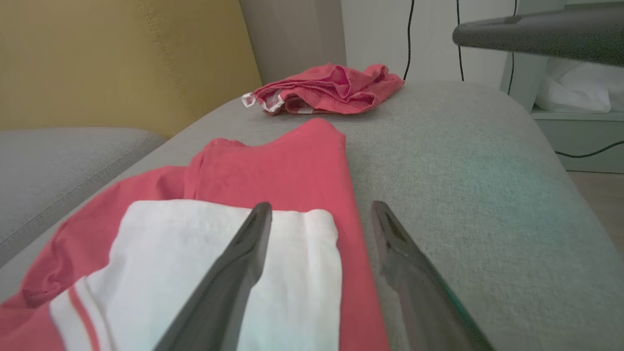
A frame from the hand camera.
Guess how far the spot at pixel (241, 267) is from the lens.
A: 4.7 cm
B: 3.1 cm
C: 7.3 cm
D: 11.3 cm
C
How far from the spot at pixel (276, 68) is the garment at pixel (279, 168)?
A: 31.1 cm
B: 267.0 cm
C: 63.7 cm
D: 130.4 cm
C
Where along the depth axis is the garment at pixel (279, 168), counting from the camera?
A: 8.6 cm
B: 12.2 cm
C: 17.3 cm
C
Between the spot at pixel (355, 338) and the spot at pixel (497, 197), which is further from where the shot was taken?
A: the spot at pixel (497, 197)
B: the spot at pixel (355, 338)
A
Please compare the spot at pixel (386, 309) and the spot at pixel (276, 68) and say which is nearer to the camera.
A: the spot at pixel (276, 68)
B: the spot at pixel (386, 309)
B
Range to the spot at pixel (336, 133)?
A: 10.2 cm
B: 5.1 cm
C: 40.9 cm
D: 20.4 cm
D
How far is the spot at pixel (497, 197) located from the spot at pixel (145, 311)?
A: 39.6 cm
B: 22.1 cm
B
